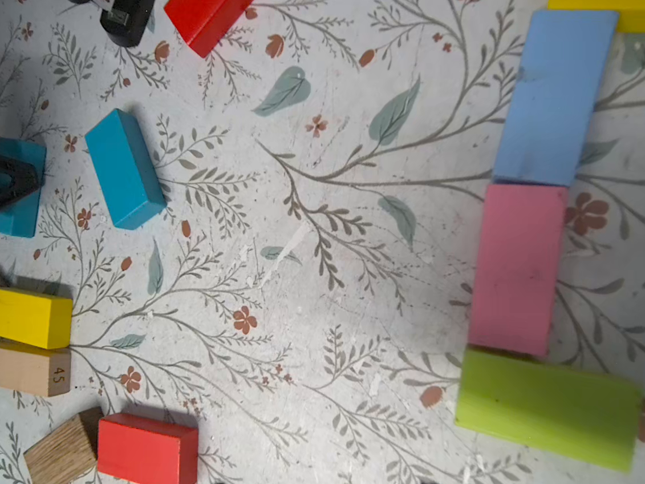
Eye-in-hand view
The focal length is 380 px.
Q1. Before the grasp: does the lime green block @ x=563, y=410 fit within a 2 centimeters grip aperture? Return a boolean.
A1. false

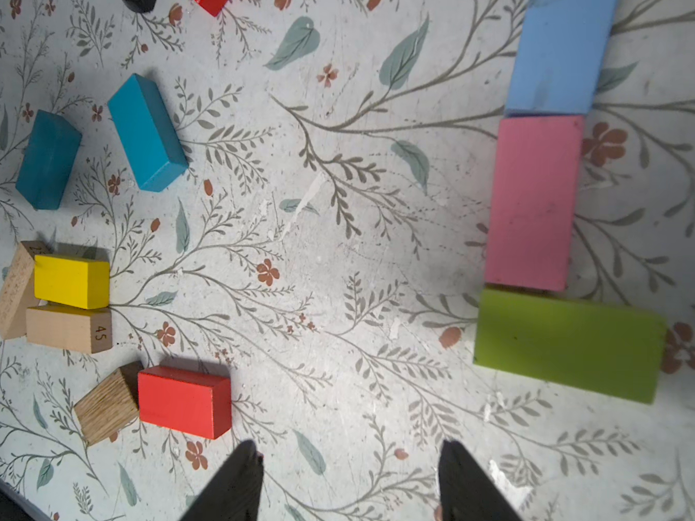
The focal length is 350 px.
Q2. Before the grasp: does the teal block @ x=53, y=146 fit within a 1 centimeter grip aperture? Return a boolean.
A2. false

